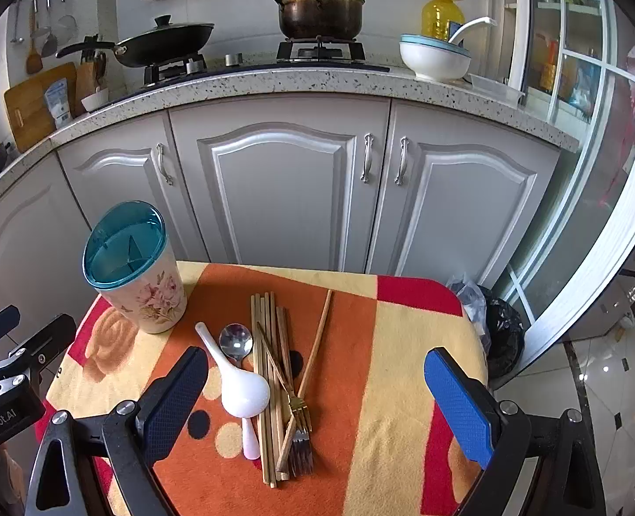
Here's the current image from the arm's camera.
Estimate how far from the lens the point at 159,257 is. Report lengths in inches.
Approx. 10.2 inches
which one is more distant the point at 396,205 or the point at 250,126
The point at 396,205
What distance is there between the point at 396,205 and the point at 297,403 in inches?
Approx. 18.4 inches
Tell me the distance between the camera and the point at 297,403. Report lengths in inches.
Approx. 9.7 inches
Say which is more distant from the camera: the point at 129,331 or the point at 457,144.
The point at 457,144
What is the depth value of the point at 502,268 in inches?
Approx. 27.0 inches
